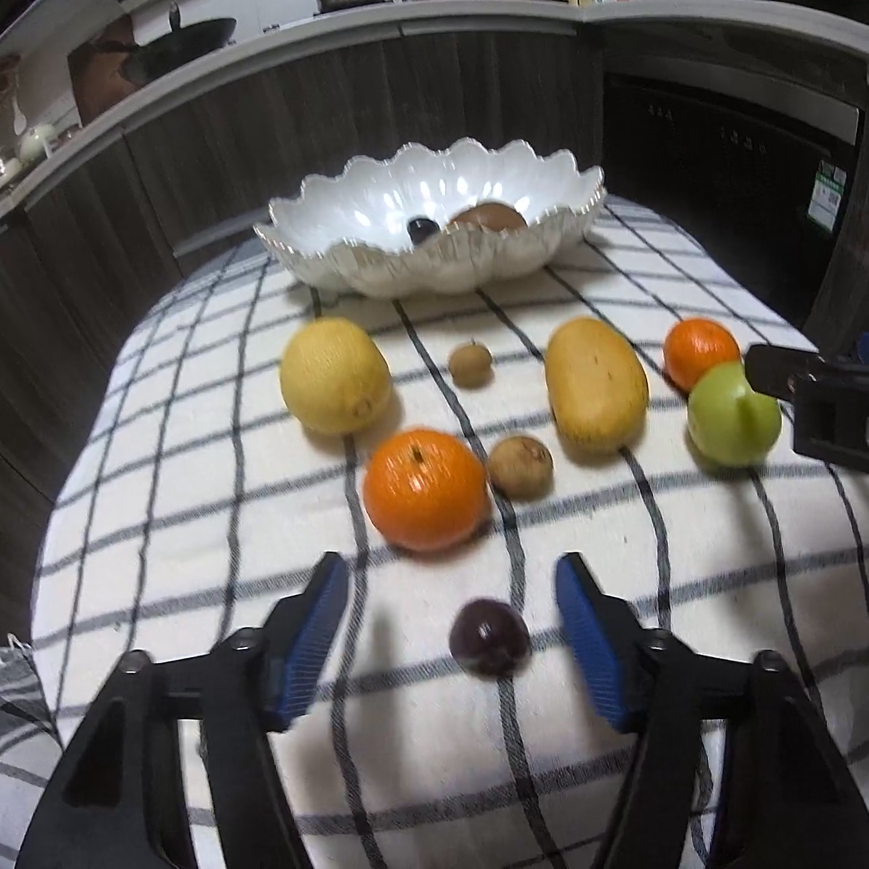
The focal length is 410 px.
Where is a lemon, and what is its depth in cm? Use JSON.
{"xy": [334, 374], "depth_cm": 17.2}
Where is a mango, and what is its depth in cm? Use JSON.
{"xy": [595, 392], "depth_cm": 16.7}
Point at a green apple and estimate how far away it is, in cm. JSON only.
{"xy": [723, 417], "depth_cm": 14.7}
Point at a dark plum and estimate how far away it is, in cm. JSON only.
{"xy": [488, 634], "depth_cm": 11.8}
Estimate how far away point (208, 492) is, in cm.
19.3
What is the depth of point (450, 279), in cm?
23.3
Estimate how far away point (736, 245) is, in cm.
45.2
